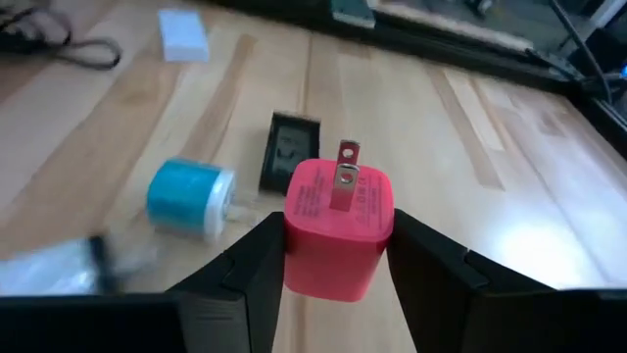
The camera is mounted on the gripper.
To grab the pale blue flat block seen at column 183, row 36 from the side while staying clear of the pink plug-in charger block seen at column 337, row 227, approach from its left or right side, camera's view? Answer in JSON.

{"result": "left"}

If x increases rightward in the image, is the image x of the pale blue flat block seen at column 183, row 36 minus the image x of the pink plug-in charger block seen at column 337, row 227 negative or positive? Answer in JSON.

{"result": "negative"}

